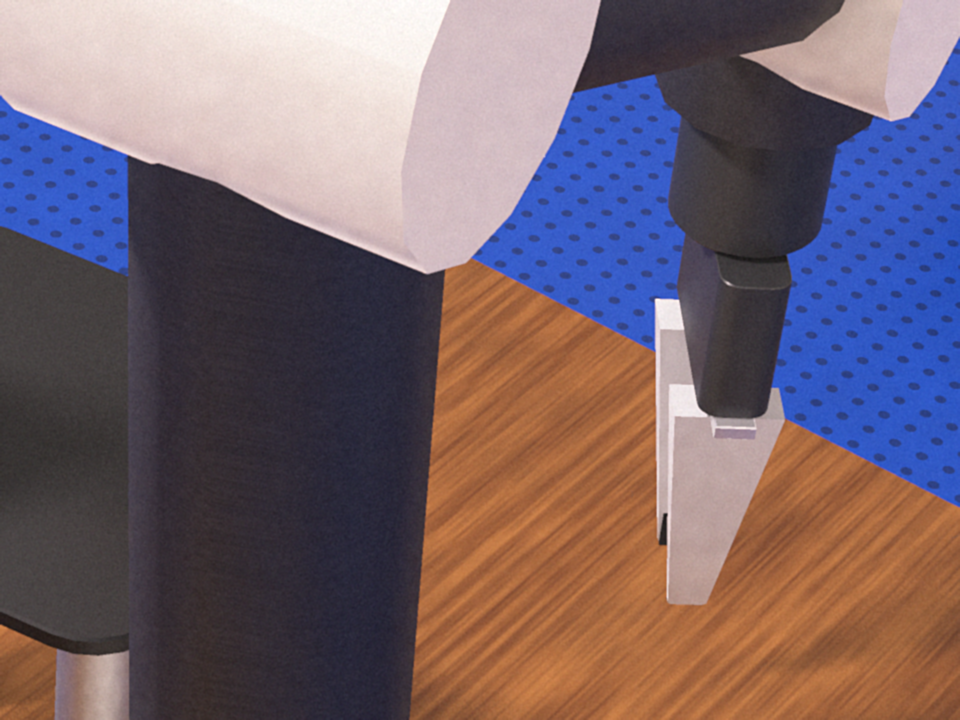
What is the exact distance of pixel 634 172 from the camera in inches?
125.75

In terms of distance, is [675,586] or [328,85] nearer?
[328,85]

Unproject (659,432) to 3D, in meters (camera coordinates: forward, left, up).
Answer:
(1.373, -0.073, -0.029)

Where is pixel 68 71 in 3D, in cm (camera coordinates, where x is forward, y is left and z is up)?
(80.4, 9.7, 6.8)

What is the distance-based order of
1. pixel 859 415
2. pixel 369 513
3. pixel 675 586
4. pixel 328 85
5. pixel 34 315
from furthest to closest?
pixel 859 415, pixel 675 586, pixel 34 315, pixel 369 513, pixel 328 85

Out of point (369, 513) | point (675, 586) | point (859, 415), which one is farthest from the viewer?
point (859, 415)

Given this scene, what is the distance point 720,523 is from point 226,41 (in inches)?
23.85

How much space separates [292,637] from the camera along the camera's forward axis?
3.023 ft

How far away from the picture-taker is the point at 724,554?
1.36 m

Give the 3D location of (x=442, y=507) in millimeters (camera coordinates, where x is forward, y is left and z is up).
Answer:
(1545, 17, -67)

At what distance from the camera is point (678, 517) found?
1.34 metres

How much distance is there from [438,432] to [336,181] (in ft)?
2.65

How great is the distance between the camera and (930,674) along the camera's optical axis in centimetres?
149.1

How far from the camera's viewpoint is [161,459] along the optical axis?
89.3 cm

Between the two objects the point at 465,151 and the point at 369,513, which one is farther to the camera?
the point at 369,513

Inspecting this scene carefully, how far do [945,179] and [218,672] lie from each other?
237.5cm

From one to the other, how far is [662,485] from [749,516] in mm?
179

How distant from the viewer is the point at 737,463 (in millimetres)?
1320

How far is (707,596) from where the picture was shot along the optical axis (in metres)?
1.38

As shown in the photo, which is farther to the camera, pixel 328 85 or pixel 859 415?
pixel 859 415

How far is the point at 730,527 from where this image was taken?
1.35 meters

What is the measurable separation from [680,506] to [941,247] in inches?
72.93

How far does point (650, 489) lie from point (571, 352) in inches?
4.08
